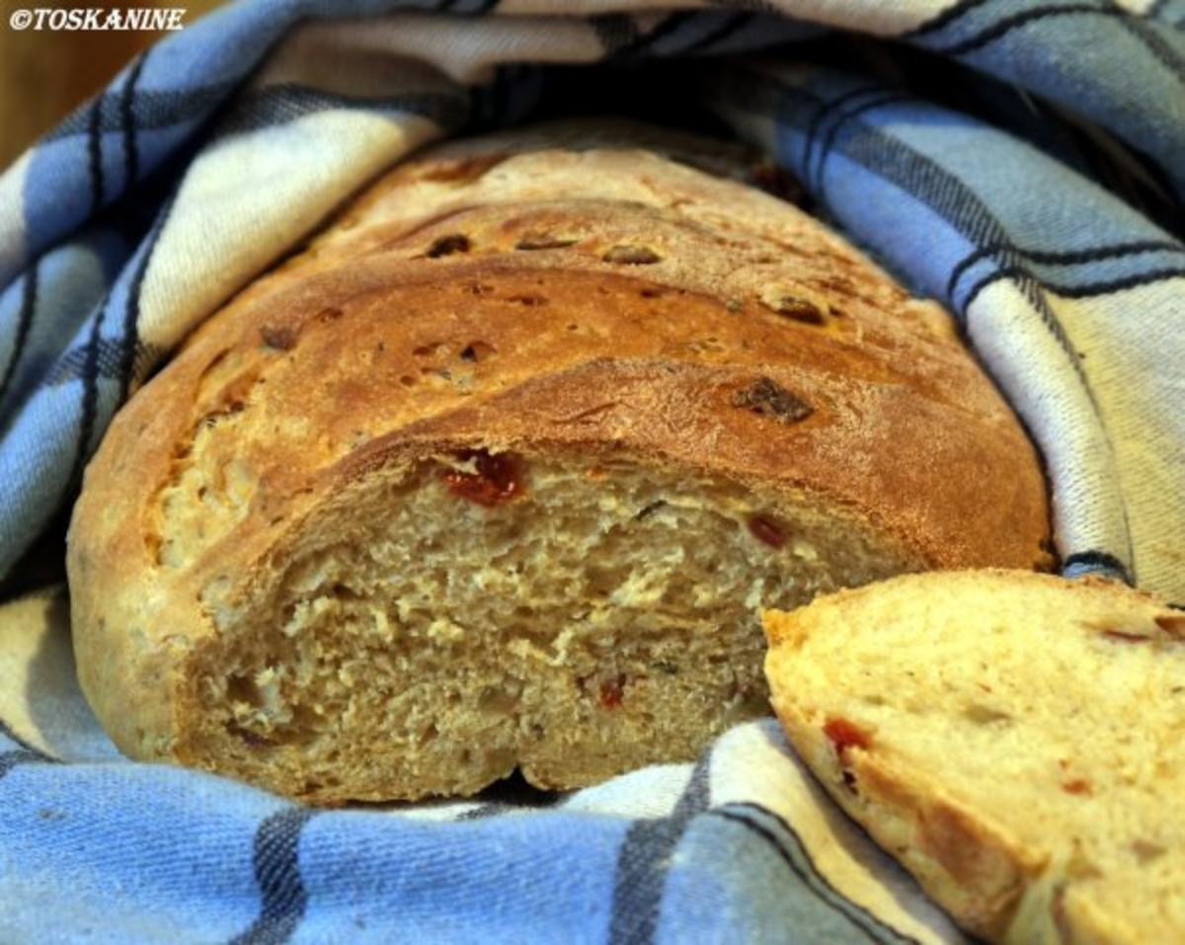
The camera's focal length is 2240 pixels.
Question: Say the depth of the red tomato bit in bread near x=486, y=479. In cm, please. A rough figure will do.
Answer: Estimated at 39 cm.

